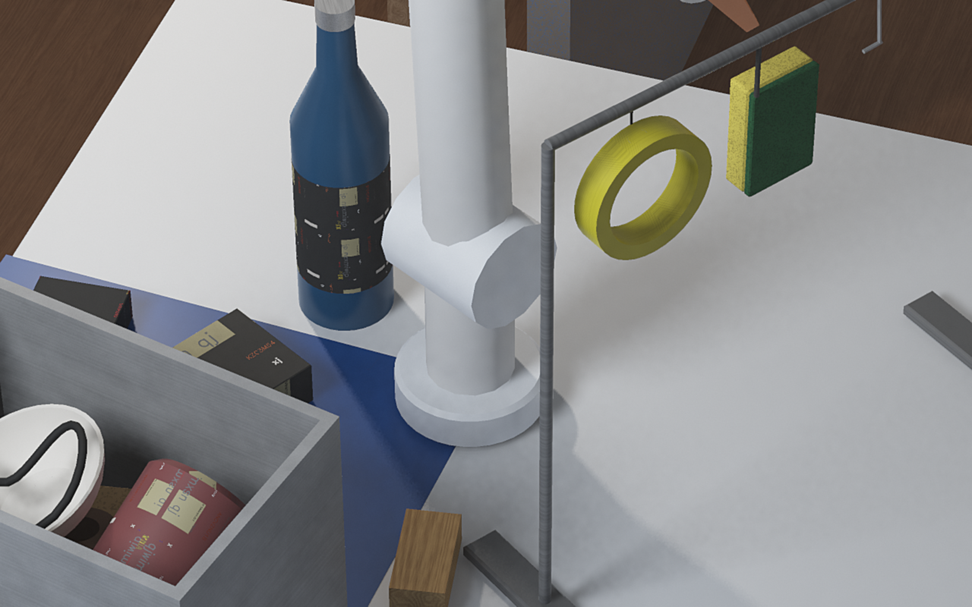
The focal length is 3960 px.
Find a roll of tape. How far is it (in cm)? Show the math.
Location: (618, 169)
Opposite edges: (595, 244), (690, 131)
Size in the image = sqrt((690 - 595)**2 + (244 - 131)**2) = 148 px
True size ~ 9.8 cm
Distance = focal length * true size / size in the image = 3960 * 9.8 / 148 = 262.2 cm
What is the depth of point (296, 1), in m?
4.900
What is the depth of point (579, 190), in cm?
263.8
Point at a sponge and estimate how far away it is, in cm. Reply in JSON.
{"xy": [772, 121], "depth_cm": 273.3}
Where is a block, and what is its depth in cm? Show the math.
Location: (425, 559)
Opposite edges: (396, 554), (455, 566)
Size in the image = sqrt((455 - 396)**2 + (566 - 554)**2) = 60 px
True size ~ 4.5 cm
Distance = focal length * true size / size in the image = 3960 * 4.5 / 60 = 297.0 cm
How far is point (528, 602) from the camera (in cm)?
288.9
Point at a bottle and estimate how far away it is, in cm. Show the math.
Location: (341, 182)
Opposite edges: (291, 166), (389, 163)
Size in the image = sqrt((389 - 291)**2 + (166 - 163)**2) = 98 px
True size ~ 7.5 cm
Distance = focal length * true size / size in the image = 3960 * 7.5 / 98 = 303.1 cm
